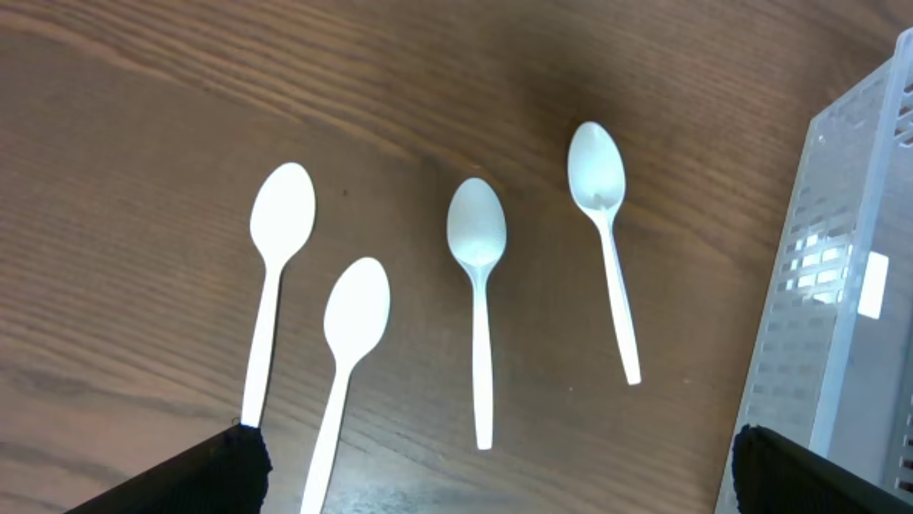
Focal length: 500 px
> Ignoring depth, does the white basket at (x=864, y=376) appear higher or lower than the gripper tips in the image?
higher
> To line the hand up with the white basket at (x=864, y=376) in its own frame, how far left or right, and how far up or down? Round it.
right 0.25 meters / down 0.13 meters
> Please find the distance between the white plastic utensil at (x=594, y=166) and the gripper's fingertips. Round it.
0.26 meters
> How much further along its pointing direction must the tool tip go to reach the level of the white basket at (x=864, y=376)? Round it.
0.20 meters
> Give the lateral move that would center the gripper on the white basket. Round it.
right 0.25 meters
